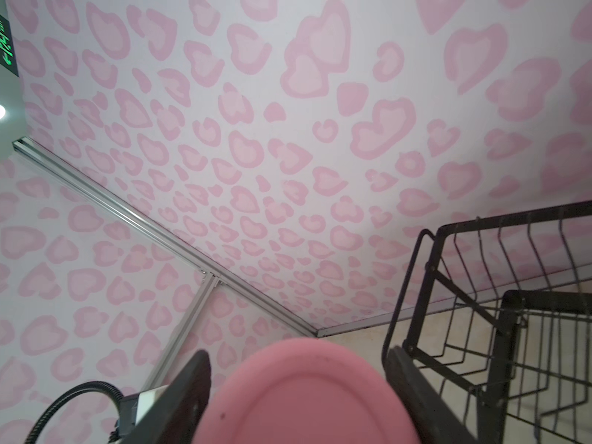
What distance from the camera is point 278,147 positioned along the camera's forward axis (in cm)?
43.8

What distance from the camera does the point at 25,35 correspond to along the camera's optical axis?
43.1 centimetres

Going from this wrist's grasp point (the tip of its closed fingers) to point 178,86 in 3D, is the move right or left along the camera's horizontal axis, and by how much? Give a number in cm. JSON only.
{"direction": "left", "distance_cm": 19.7}

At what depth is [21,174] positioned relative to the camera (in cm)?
58.6

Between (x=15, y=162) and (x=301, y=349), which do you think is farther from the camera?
(x=15, y=162)

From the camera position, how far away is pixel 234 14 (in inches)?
12.97

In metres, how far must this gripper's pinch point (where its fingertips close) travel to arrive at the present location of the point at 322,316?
0.74

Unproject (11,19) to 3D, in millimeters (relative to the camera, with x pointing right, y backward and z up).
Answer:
(-479, -418, 321)

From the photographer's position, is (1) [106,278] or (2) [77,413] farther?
(1) [106,278]

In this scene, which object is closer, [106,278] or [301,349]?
[301,349]

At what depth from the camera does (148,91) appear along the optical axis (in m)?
0.44

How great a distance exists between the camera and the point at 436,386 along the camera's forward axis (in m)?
0.46

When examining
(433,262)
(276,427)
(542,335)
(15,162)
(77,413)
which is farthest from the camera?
(15,162)

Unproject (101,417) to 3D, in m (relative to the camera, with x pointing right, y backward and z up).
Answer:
(-0.405, -0.510, -0.379)

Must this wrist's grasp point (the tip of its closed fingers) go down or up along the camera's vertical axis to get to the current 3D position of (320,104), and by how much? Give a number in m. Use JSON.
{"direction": "up", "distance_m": 0.214}

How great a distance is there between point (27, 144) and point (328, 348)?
2.821 feet

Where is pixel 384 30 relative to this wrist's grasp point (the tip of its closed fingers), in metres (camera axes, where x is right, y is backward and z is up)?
(0.105, -0.197, 0.261)

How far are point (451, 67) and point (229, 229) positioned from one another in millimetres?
525

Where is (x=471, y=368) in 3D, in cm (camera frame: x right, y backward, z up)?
(30.4, -42.8, -23.7)

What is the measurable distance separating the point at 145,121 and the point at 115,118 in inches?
2.78

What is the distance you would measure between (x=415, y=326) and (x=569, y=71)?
0.30 m

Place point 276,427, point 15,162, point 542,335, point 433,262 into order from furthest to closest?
point 15,162 > point 542,335 > point 433,262 > point 276,427

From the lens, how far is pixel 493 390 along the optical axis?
1.104ft

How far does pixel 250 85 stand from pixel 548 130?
0.40m

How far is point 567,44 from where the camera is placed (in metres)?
0.25

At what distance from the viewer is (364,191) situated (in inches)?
17.35

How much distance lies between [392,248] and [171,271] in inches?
23.03
